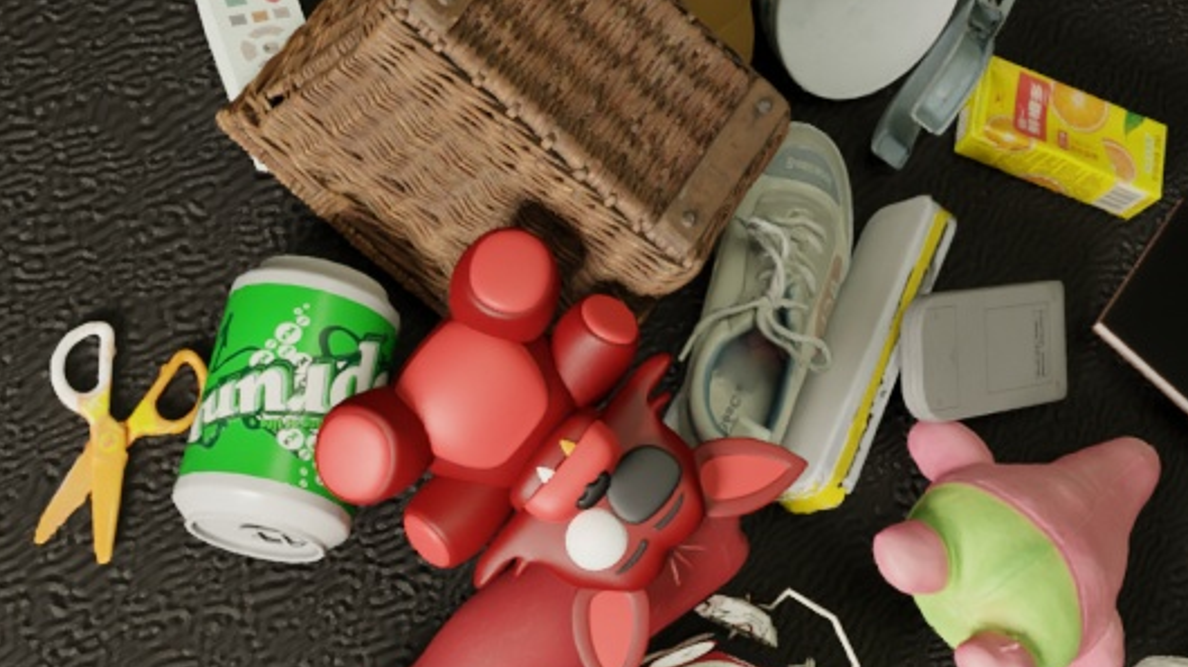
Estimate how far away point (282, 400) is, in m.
0.999
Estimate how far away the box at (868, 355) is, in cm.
120.5
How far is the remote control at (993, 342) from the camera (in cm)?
122.6
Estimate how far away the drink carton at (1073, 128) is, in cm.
132.6
